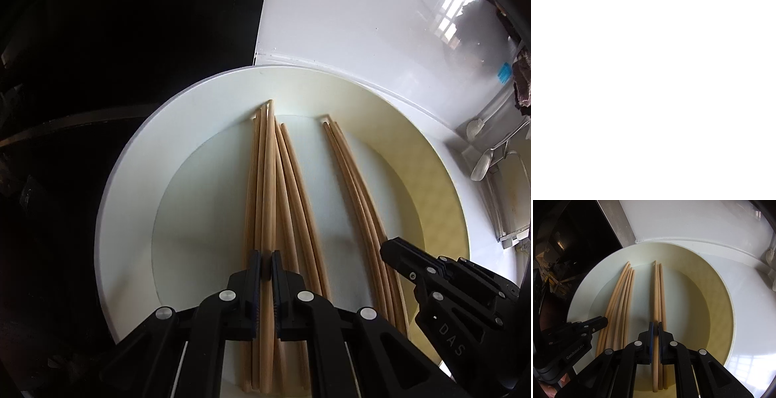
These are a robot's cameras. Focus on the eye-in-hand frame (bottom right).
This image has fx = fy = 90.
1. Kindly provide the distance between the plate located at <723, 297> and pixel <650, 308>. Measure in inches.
Straight-line distance, the plate located at <723, 297> to pixel <650, 308>: 4.5 inches.
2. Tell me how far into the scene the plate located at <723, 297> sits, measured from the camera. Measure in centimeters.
The plate located at <723, 297> is at a depth of 9.5 centimeters.
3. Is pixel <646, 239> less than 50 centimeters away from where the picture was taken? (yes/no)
yes
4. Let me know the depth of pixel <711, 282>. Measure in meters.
The range from the camera to pixel <711, 282> is 0.116 meters.
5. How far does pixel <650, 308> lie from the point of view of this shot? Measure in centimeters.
From the viewpoint of this photo, pixel <650, 308> is 16.1 centimeters away.
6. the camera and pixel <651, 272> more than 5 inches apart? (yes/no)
yes
